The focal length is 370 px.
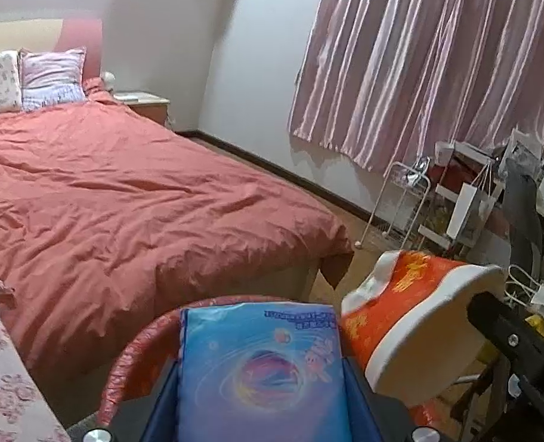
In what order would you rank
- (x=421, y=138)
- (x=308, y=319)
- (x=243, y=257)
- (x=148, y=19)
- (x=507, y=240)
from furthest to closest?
(x=148, y=19) > (x=421, y=138) > (x=507, y=240) > (x=243, y=257) > (x=308, y=319)

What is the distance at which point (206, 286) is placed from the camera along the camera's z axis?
788mm

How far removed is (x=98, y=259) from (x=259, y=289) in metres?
0.47

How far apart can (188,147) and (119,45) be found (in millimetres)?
1415

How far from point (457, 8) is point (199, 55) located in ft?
6.68

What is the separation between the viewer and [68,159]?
1.20 metres

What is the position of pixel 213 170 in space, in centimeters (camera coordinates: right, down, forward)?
(-20.8, -18.2, 130.2)

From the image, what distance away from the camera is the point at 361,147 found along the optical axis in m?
2.33

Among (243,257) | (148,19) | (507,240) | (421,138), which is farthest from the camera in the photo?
(148,19)

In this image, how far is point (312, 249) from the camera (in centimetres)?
111.8

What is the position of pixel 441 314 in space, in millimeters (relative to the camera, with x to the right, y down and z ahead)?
(81, 42, 158)

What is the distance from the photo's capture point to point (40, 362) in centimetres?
49.5

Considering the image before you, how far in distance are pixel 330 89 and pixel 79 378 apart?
2.30 metres

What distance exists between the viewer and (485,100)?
179.3cm

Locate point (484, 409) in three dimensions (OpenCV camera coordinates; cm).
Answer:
(72.6, 60.0, 96.6)

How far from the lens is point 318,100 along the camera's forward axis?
2460mm

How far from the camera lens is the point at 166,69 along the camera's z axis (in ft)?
8.81

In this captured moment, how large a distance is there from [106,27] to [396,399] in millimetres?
2731

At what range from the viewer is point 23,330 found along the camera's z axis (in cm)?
49.8

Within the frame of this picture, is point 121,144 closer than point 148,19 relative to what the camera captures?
Yes

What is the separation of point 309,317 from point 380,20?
2487 millimetres

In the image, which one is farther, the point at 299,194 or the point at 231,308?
the point at 299,194

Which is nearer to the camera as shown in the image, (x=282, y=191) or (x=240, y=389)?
(x=240, y=389)
